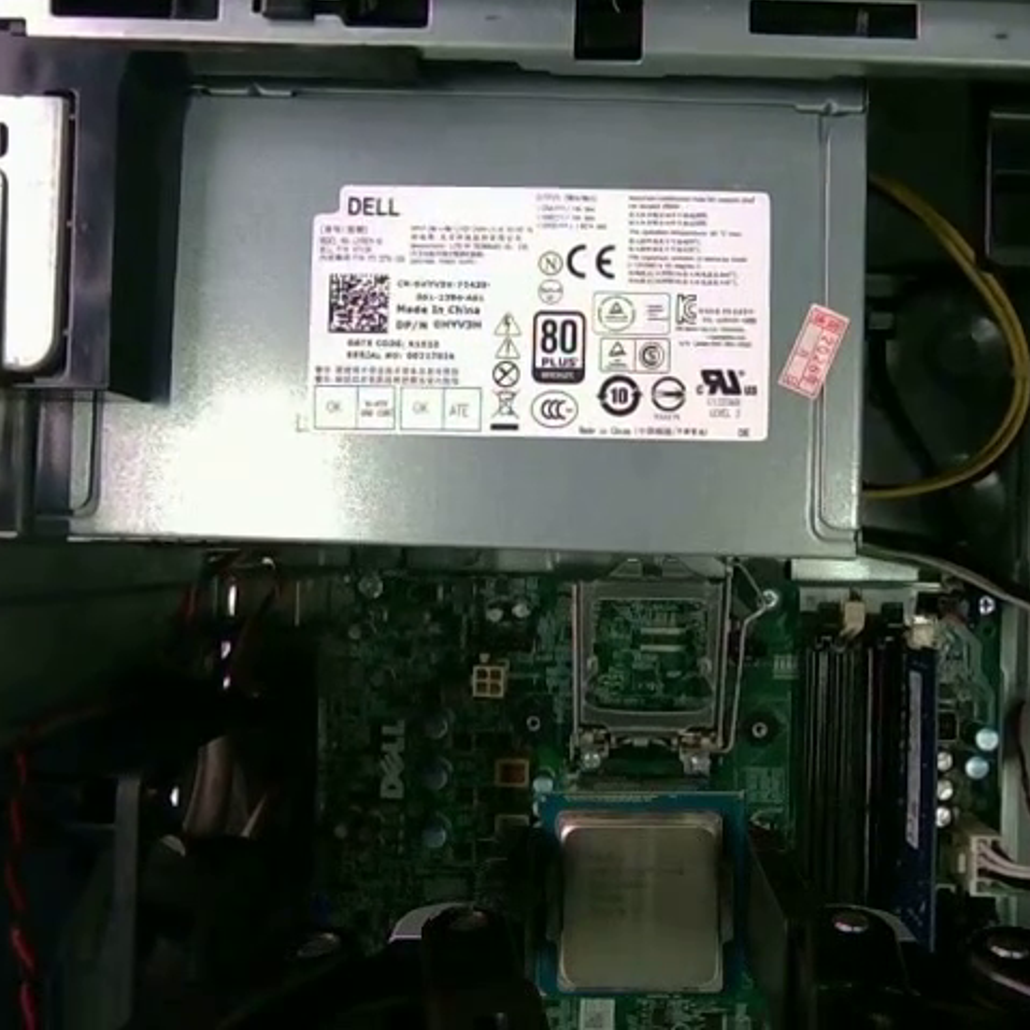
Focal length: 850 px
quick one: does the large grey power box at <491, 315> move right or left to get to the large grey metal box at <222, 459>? left
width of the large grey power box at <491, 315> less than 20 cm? yes
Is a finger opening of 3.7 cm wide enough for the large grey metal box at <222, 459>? no
